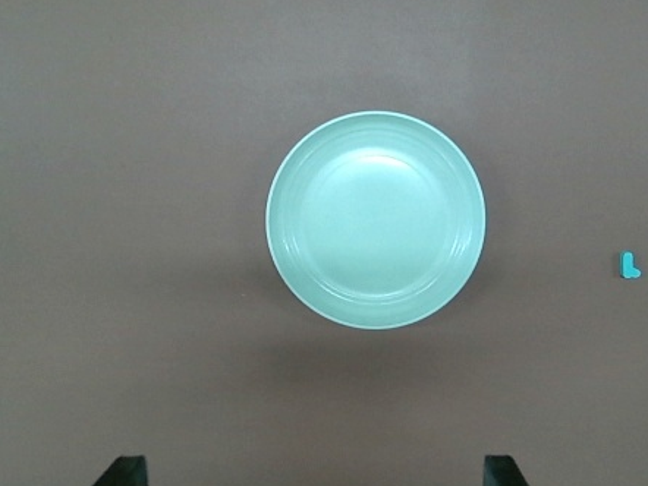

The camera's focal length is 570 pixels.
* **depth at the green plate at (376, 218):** 20.8 inches
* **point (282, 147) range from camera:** 20.9 inches
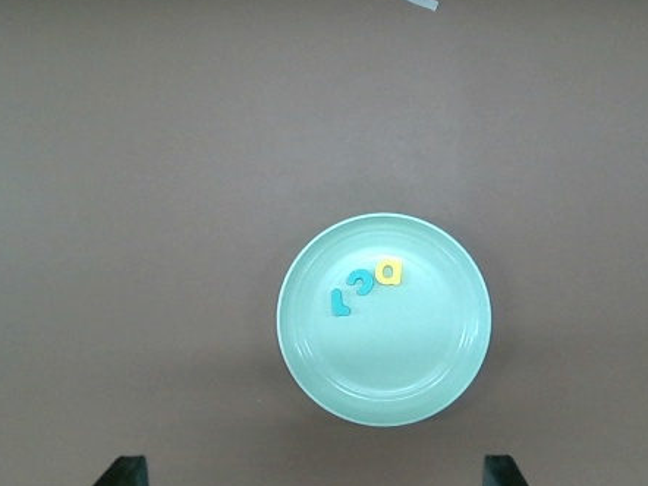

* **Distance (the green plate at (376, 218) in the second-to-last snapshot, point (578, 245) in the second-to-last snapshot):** 7.6 inches
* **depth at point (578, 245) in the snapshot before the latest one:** 20.7 inches
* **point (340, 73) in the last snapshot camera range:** 21.7 inches
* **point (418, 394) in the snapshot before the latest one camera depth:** 21.9 inches
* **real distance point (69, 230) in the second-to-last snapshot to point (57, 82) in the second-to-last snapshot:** 5.4 inches
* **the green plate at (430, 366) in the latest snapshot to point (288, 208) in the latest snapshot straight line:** 8.0 inches
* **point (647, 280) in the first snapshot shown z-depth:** 20.7 inches
